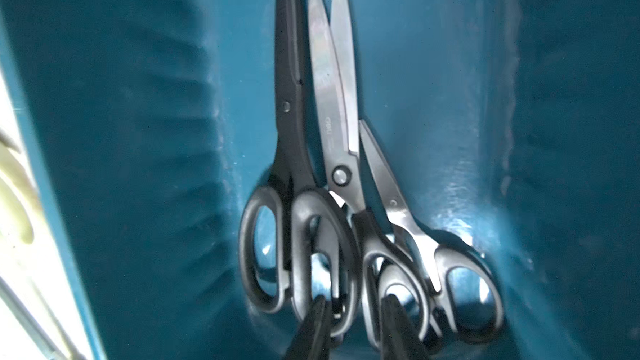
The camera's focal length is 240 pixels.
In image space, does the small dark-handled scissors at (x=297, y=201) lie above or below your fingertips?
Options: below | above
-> above
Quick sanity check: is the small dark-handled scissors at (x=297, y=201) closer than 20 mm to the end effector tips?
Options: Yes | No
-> No
